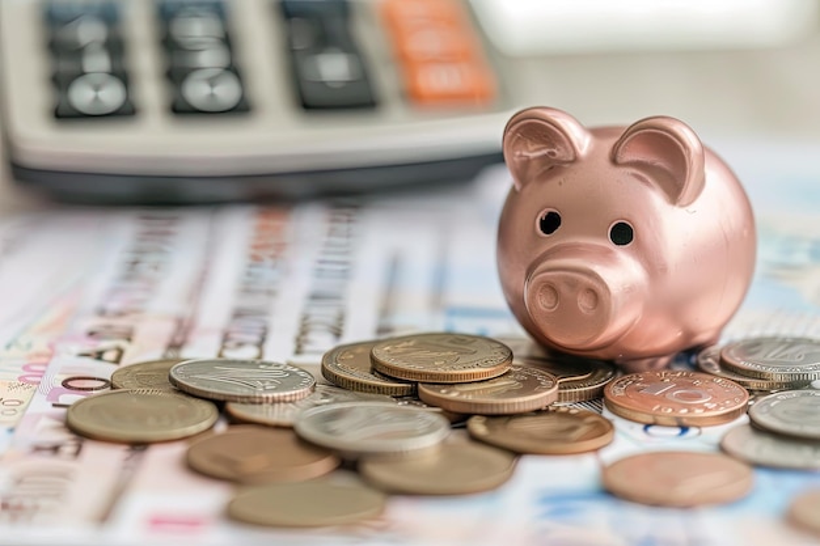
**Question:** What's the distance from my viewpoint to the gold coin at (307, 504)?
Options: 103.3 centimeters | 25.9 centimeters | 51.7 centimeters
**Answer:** 25.9 centimeters

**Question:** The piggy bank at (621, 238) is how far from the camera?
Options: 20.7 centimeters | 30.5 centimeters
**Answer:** 30.5 centimeters

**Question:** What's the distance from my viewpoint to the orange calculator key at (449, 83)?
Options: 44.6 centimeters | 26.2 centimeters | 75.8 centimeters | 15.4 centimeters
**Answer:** 44.6 centimeters

